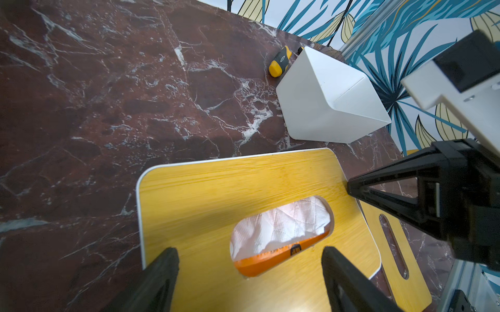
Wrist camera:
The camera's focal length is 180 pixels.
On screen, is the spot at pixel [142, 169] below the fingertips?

No.

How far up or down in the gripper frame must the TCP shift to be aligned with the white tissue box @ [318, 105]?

Up: 2.9 cm.

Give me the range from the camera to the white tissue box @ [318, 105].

27.6 cm.

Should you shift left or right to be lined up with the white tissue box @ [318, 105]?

Right.

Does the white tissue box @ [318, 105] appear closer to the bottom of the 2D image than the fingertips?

No.

